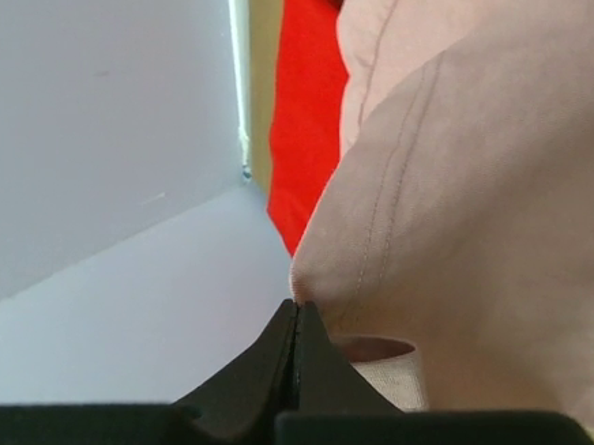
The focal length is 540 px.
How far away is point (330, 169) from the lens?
0.426 metres

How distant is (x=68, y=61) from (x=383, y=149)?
351 millimetres

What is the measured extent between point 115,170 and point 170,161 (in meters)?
0.065

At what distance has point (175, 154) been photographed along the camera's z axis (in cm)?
59.4

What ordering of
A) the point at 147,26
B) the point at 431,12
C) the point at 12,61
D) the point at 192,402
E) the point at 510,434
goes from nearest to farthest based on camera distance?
the point at 510,434, the point at 192,402, the point at 431,12, the point at 12,61, the point at 147,26

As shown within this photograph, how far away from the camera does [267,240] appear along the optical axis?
650 mm

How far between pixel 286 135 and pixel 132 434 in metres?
0.439

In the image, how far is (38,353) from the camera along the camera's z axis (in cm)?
54.3

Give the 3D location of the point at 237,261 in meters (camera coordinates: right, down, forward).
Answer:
(-0.069, 0.047, 0.627)

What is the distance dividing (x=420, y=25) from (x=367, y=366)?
199 millimetres

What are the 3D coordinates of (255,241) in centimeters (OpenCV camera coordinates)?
(-4.9, 2.3, 64.7)

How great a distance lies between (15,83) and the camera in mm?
432

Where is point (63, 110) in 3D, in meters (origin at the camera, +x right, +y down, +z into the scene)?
(-0.203, -0.097, 0.474)

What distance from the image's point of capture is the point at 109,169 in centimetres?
55.1

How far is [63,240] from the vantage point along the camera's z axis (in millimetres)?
572

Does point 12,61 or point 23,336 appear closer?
point 12,61

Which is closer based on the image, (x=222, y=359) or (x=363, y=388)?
(x=363, y=388)

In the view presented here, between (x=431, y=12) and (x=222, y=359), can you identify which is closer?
(x=431, y=12)

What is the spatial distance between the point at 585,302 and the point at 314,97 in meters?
0.236

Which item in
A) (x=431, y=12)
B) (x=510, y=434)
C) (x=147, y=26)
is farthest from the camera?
(x=147, y=26)

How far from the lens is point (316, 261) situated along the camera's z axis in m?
0.170

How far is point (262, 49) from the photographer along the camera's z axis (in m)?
0.490
